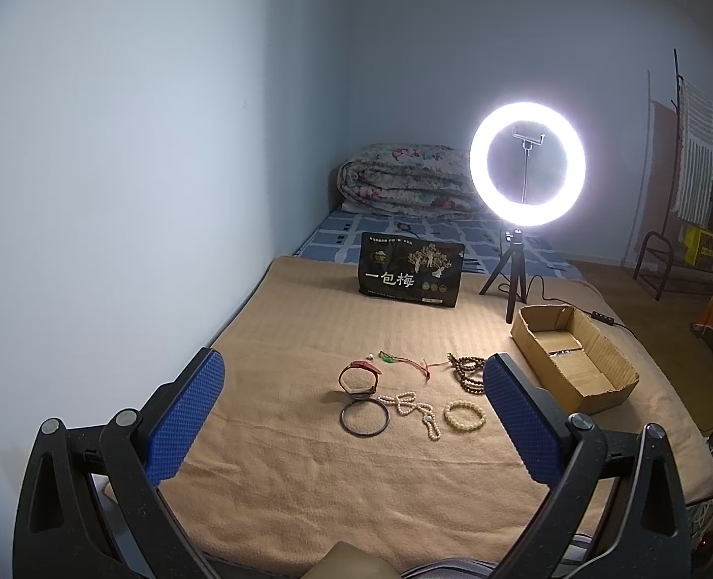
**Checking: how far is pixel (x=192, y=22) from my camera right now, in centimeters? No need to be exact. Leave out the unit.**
31

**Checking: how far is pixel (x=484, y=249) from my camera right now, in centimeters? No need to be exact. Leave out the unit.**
108

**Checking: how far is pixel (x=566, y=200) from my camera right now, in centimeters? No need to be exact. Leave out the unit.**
54

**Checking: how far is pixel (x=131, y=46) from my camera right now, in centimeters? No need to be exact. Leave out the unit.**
22

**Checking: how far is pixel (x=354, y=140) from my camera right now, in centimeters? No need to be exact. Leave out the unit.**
171

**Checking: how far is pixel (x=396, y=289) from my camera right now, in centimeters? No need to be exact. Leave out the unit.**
72

